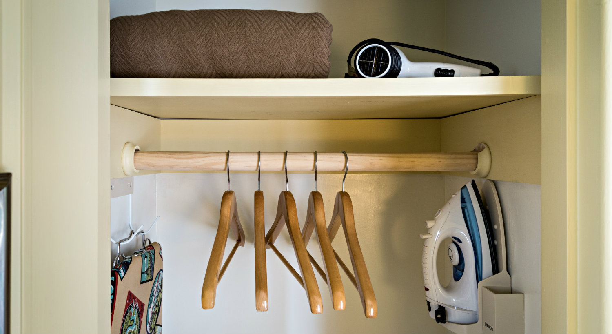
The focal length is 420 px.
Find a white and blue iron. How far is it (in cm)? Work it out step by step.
Location: (461, 256)
Edge pixels: (450, 321), (468, 183)
Size in pixels = √((468 − 450)² + (321 − 183)²) = 139 px
Real size ≈ 28.3 cm
Depth = focal length × real size / size in pixels = 420 × 28.3 / 139 = 85.5 cm
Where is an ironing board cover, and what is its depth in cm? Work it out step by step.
Location: (138, 292)
Edge pixels: (130, 332), (145, 247)
Size in pixels = √((145 − 130)² + (332 − 247)²) = 86 px
Real size ≈ 17.3 cm
Depth = focal length × real size / size in pixels = 420 × 17.3 / 86 = 84.5 cm
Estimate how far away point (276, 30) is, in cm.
68.4
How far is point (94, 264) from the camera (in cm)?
56.9
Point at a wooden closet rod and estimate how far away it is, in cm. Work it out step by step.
Location: (307, 161)
Edge pixels: (123, 161), (487, 161)
Size in pixels = 487 − 123 = 364 px
Real size ≈ 70.5 cm
Depth = focal length × real size / size in pixels = 420 × 70.5 / 364 = 81.3 cm
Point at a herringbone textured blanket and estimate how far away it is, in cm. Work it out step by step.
Location: (220, 44)
Edge pixels: (112, 46), (330, 42)
Size in pixels = √((330 − 112)² + (46 − 42)²) = 218 px
Real size ≈ 35.8 cm
Depth = focal length × real size / size in pixels = 420 × 35.8 / 218 = 69.0 cm
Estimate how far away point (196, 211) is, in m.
1.08
